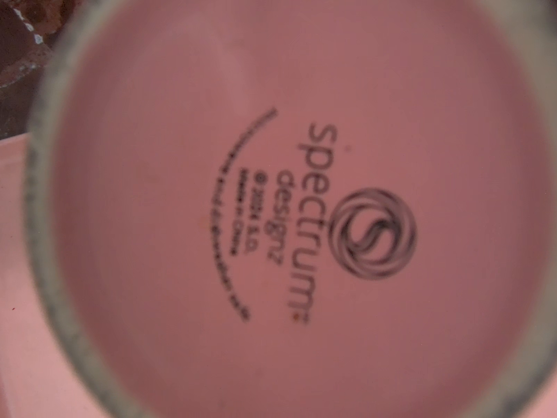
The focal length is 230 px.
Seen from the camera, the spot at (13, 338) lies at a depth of 6 inches.
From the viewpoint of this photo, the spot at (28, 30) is 6 inches away.
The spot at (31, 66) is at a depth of 6 inches.
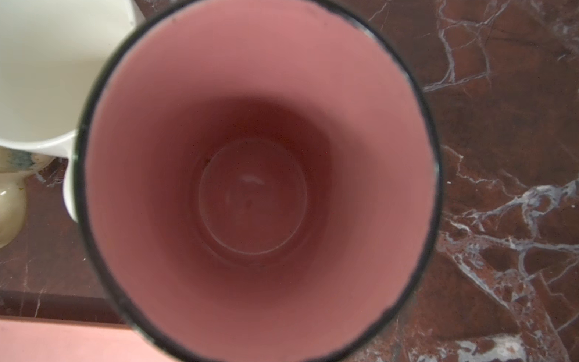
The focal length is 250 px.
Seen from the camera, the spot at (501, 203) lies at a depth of 9 inches.
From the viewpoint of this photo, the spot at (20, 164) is 5 inches away.
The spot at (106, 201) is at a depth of 2 inches.
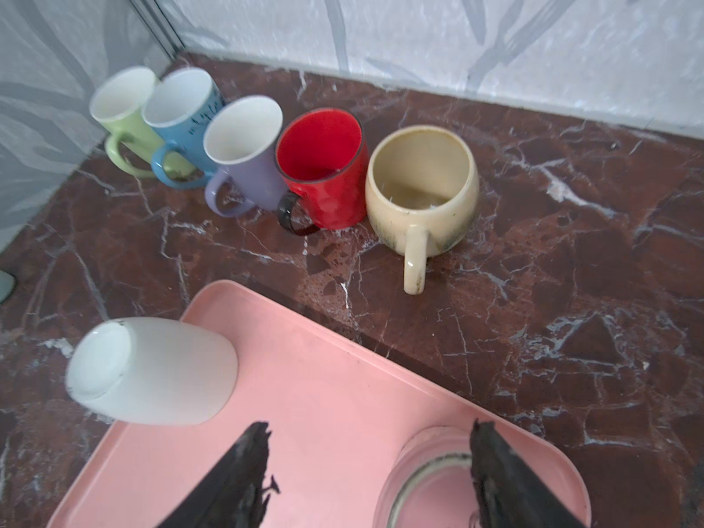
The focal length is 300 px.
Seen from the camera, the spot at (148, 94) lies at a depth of 14 inches.
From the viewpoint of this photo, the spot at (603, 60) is 12 inches away.
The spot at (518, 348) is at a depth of 10 inches.
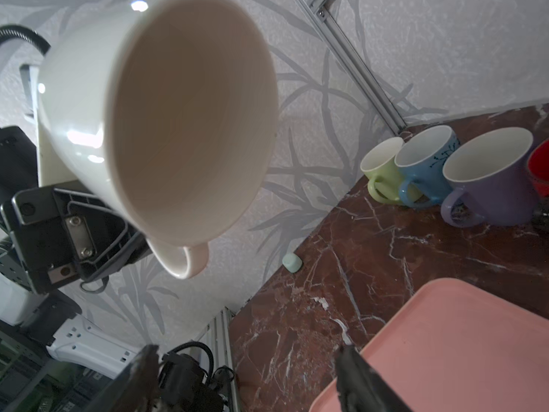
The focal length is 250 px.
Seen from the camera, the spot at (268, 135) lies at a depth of 5 inches.
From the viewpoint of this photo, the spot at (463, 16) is 19 inches away.
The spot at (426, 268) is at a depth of 16 inches.
